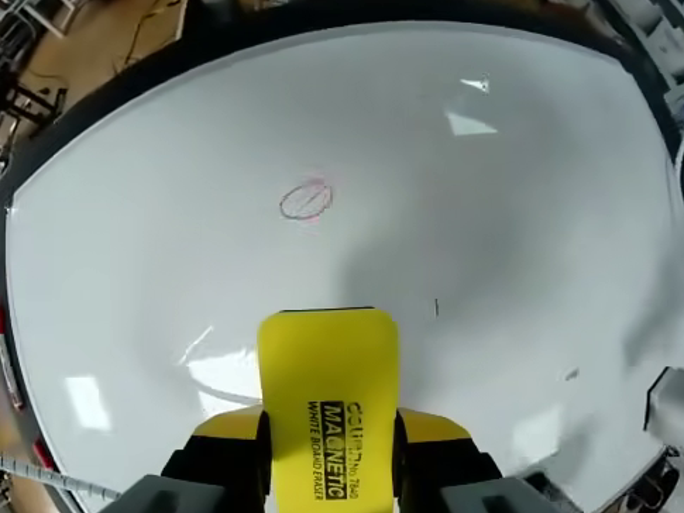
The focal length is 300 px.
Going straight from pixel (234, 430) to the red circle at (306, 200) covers 14.4 cm.
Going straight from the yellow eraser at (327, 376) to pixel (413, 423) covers 3.3 cm.
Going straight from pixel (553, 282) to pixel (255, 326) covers 21.6 cm.
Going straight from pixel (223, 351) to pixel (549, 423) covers 26.2 cm.
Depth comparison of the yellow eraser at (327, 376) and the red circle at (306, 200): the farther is the red circle.
